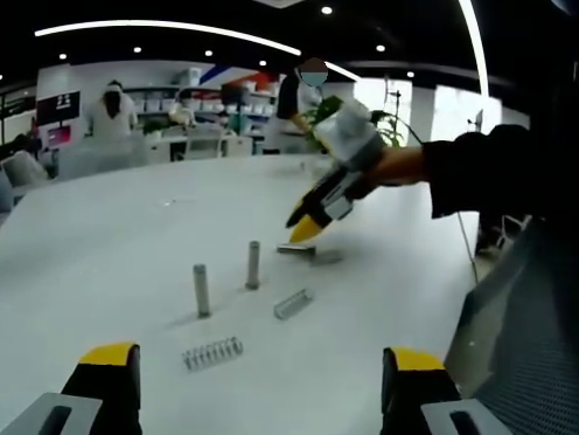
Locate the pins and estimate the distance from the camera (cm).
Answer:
[202,290], 21.7 cm

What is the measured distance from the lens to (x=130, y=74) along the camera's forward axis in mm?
3127

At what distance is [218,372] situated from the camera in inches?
6.64

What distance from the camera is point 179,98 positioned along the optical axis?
374.1 centimetres

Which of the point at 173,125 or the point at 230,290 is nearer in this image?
the point at 230,290

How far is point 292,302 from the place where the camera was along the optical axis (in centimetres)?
26.8

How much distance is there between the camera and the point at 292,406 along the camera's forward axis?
14.8 centimetres

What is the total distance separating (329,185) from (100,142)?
3.867 ft

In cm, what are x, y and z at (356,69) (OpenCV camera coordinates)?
(157.9, -335.4, 476.2)

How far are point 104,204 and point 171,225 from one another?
0.258 meters

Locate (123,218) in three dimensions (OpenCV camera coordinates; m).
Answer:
(-0.342, -0.004, 0.429)

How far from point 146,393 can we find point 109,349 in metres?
0.106

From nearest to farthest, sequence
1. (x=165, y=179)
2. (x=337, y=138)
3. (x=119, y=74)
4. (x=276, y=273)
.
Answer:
(x=337, y=138) → (x=276, y=273) → (x=165, y=179) → (x=119, y=74)

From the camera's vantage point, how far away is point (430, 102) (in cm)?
394.0

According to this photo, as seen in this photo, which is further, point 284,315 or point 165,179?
point 165,179

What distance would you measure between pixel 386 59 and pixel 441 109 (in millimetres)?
1408

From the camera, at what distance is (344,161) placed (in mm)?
298

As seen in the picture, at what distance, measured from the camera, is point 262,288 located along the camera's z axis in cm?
28.7
